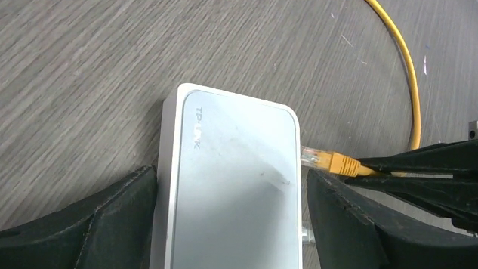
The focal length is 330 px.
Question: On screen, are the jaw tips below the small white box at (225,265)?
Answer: no

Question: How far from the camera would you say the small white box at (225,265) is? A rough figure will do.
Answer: around 13 centimeters

